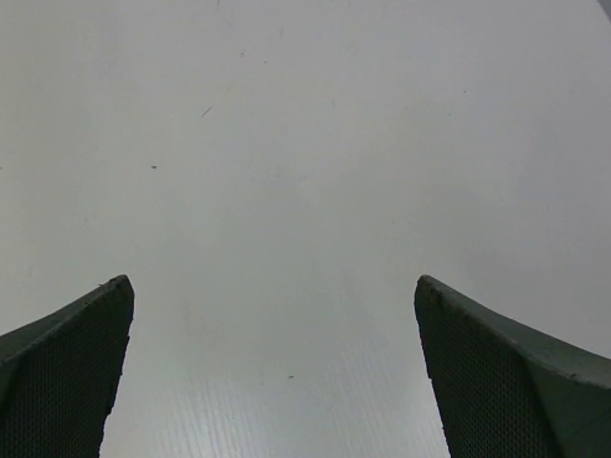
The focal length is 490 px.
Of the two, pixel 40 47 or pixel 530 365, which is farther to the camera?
pixel 40 47

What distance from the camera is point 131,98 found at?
1.418 feet

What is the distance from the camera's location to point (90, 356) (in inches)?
4.46

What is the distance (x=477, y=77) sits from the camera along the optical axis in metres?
0.391

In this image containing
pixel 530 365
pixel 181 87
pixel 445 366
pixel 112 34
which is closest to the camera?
pixel 530 365

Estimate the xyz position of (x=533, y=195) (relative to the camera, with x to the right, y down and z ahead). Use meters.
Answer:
(0.165, -0.024, 0.360)

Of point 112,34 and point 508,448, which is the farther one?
point 112,34

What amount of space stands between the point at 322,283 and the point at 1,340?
27.8 cm

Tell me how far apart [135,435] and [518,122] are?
1.215 ft

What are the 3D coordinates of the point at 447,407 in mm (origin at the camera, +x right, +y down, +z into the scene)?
(35, 45, 124)

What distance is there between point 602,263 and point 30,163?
1.547 feet

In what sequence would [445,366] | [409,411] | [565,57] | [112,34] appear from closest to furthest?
1. [445,366]
2. [409,411]
3. [565,57]
4. [112,34]

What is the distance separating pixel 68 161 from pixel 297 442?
1.005 ft

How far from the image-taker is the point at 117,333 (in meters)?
0.132

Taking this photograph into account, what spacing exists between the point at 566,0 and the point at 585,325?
26.0 centimetres

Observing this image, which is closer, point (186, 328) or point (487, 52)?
point (186, 328)

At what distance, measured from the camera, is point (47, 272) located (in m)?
0.396

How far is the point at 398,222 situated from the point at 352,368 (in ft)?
0.364

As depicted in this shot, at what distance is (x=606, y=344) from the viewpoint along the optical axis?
1.073 feet

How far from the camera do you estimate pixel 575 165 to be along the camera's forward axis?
36.1 centimetres

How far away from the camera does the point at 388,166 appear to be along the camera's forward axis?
38.1cm

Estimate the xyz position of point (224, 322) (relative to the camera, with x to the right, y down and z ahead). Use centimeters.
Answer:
(-6.2, 7.0, 36.5)

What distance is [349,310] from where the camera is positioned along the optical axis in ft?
1.162
